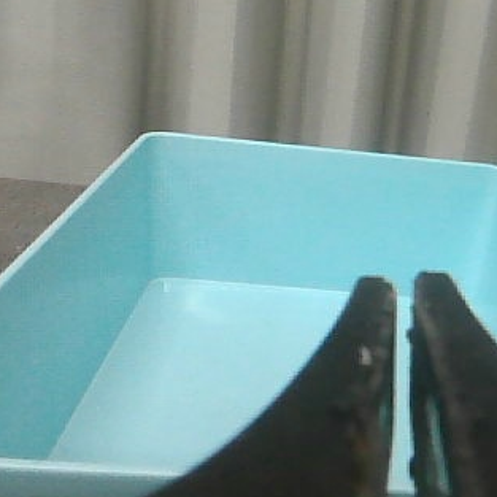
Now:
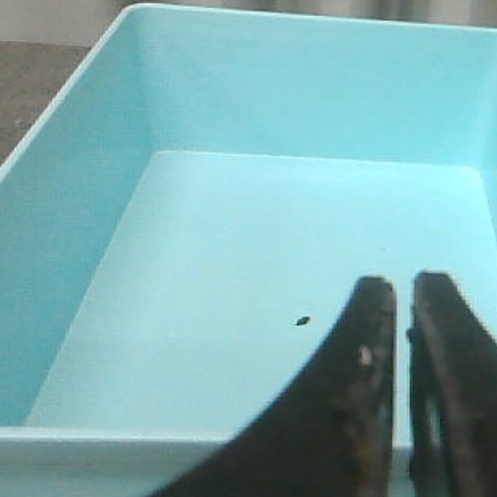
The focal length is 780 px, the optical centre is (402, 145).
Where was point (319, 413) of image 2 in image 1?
on the gripper
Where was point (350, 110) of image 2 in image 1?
[347, 240]
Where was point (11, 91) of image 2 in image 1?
[16, 221]
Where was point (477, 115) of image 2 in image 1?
[470, 249]
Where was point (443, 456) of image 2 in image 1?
on the gripper
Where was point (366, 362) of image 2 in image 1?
on the gripper
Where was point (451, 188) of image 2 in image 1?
hidden
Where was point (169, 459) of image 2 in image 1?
out of view
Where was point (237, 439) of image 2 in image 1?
on the gripper
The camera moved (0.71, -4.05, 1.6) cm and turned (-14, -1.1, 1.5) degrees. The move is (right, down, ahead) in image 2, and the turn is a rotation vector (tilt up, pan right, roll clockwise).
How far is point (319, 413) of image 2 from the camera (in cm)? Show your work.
Same point in image 1: it moves with the camera, so can't triangulate
Estimated depth ≈ 7.2 cm
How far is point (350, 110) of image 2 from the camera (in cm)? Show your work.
Same point in image 1: (347, 240)
Lens distortion: small
Without the rotation = (347, 240) rotated by (14, 1.1, -1.5) degrees = (362, 50)
Parallax in y = 50 - 110 = -60 px
Pixels from centre = 50 - 145 = -95 px
Depth = (focal length · move down - pixels from centre · move ahead) / parallax = (780 · (-4.05) - (-95) · 1.6) / (-60) = (-3159 - (-152)) / (-60) = -3007 / (-60) = 50.1 cm
